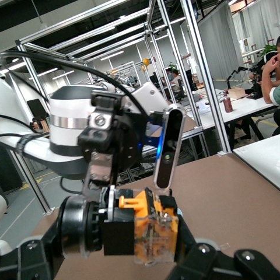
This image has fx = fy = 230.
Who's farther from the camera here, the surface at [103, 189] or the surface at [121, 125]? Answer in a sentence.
In terms of distance to the camera, between the surface at [103, 189] and the surface at [121, 125] the larger belongs to the surface at [121, 125].
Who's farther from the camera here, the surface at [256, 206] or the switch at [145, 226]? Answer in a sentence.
In terms of distance to the camera, between the surface at [256, 206] and the switch at [145, 226] the larger belongs to the surface at [256, 206].
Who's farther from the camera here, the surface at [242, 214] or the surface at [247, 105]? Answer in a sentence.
In terms of distance to the camera, between the surface at [242, 214] and the surface at [247, 105] the larger belongs to the surface at [247, 105].
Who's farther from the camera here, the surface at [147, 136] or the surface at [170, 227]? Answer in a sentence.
In terms of distance to the camera, between the surface at [147, 136] and the surface at [170, 227] the larger belongs to the surface at [147, 136].
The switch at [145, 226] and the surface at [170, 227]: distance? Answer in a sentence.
The vector from the switch at [145, 226] to the surface at [170, 227] has a length of 1.4 cm.
